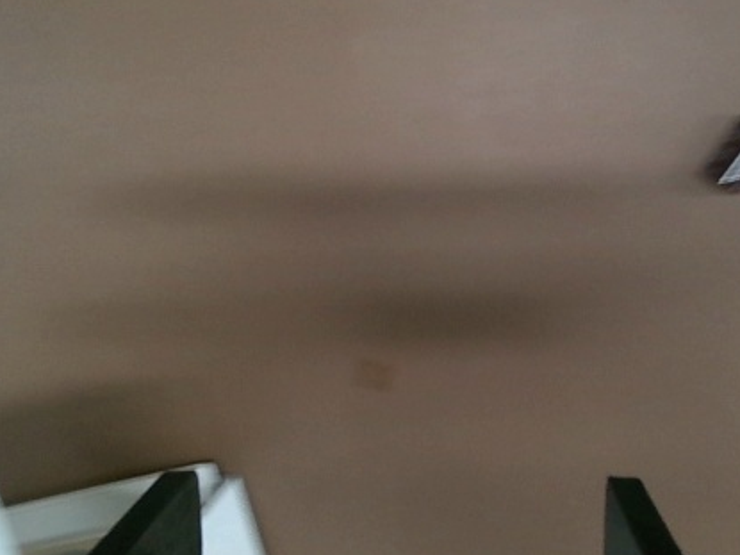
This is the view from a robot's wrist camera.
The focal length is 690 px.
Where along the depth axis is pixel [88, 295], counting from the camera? 586mm
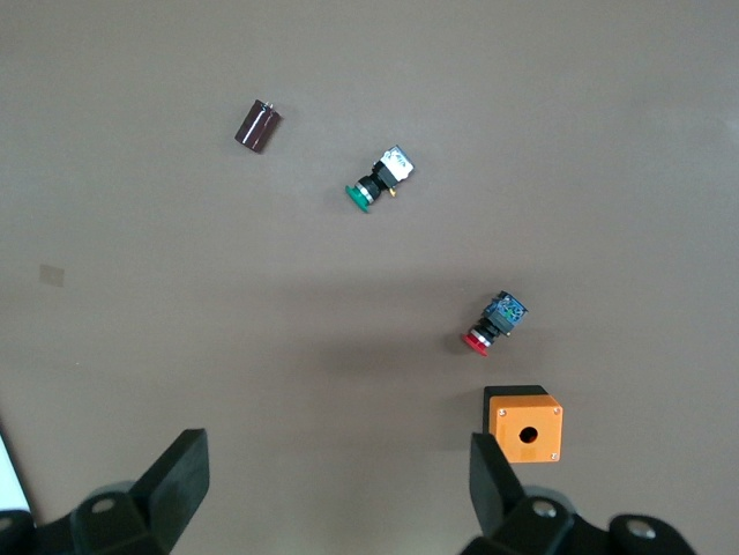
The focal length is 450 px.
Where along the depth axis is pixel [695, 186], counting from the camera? 534mm
